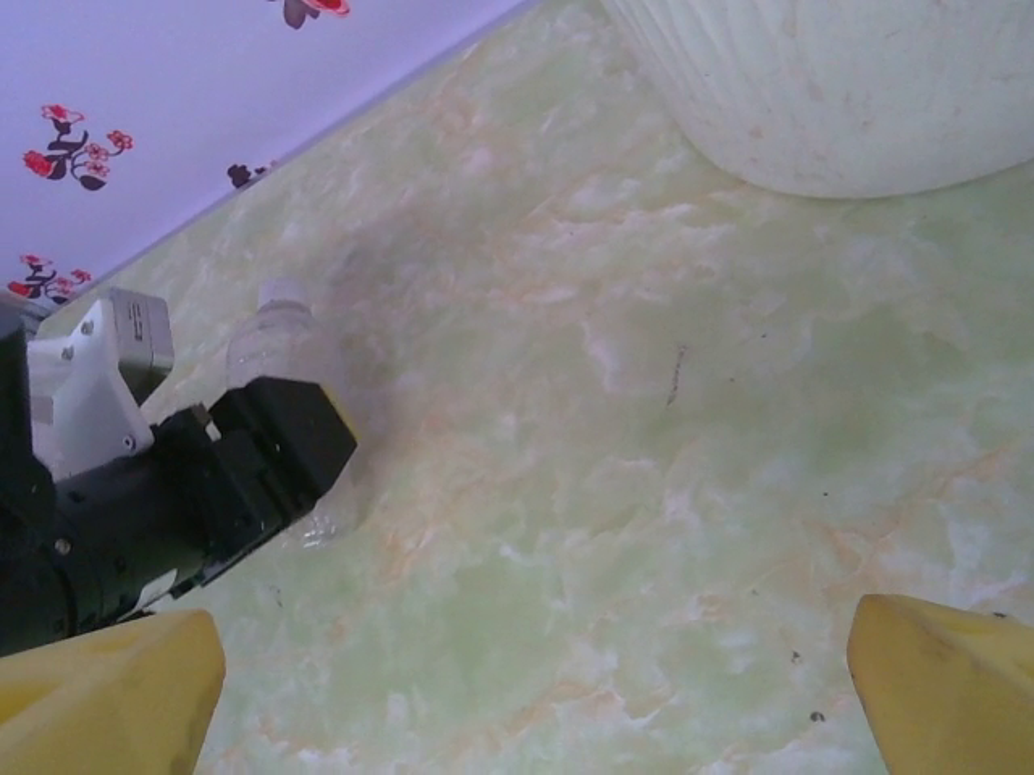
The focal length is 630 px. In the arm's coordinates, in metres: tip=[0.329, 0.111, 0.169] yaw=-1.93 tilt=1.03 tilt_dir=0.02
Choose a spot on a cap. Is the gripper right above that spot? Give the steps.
Cap: pixel (281, 289)
Going straight down, the gripper lands at: (781, 676)
Gap right in the image: about -0.236 m
Gap up in the image: about 0.225 m
Image right, in the arm's axes = (cos(yaw), sin(yaw)) = (cos(-1.93), sin(-1.93)) = (-0.352, -0.936)
Image up, in the arm's axes = (-sin(yaw), cos(yaw)) = (0.936, -0.352)
Move = gap right * image right + gap up * image up = -0.236 * (-0.352, -0.936) + 0.225 * (0.936, -0.352) = (0.294, 0.142) m
Target = tip + move = (0.329, 0.111) + (0.294, 0.142) = (0.623, 0.253) m
Length of the move = sqrt(0.294^2 + 0.142^2) = 0.326 m
Lined up (within 0.02 m)? 0.326 >= 0.02, so no
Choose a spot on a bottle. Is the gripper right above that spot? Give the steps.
Bottle: pixel (281, 343)
Going straight down, the gripper lands at: (781, 676)
Gap right in the image: about -0.215 m
Gap up in the image: about 0.175 m
Image right, in the arm's axes = (cos(yaw), sin(yaw)) = (cos(-1.93), sin(-1.93)) = (-0.352, -0.936)
Image up, in the arm's axes = (-sin(yaw), cos(yaw)) = (0.936, -0.352)
Move = gap right * image right + gap up * image up = -0.215 * (-0.352, -0.936) + 0.175 * (0.936, -0.352) = (0.239, 0.140) m
Target = tip + move = (0.329, 0.111) + (0.239, 0.140) = (0.568, 0.251) m
Length of the move = sqrt(0.239^2 + 0.140^2) = 0.277 m
Lined up (within 0.02 m)? 0.277 >= 0.02, so no
